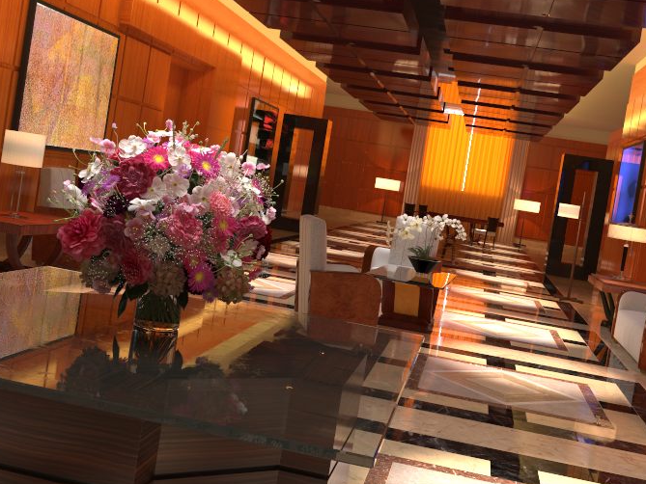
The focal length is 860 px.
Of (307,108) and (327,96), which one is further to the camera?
(327,96)

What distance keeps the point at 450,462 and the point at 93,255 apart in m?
2.45

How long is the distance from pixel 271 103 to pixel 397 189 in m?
11.4

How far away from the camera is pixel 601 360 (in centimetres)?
799

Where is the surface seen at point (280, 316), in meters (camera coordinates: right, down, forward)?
(-0.16, 0.28, 3.25)

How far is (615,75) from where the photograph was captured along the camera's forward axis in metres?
17.0

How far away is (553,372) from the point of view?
701cm

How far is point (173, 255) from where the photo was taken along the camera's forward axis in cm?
239

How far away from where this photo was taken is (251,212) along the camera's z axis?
2.88 metres

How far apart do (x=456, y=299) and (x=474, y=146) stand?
1876 cm

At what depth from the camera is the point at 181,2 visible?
39.4 feet

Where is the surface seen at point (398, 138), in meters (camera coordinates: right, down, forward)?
(2.60, -3.59, 29.42)

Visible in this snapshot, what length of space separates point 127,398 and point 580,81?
11.9 meters

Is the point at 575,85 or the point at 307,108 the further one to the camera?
the point at 307,108

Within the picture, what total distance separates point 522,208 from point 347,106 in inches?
276

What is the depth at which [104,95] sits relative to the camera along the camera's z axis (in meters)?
10.1

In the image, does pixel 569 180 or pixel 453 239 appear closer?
pixel 569 180

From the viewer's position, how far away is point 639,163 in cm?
1304

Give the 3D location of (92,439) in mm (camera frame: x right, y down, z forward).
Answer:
(-541, 462, 2033)

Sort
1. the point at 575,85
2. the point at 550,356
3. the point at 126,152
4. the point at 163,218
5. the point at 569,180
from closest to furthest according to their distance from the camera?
the point at 163,218, the point at 126,152, the point at 550,356, the point at 575,85, the point at 569,180

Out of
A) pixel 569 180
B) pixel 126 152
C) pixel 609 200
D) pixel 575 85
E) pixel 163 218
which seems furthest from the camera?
pixel 609 200

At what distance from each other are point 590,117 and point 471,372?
19988 millimetres

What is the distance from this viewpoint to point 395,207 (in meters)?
29.6
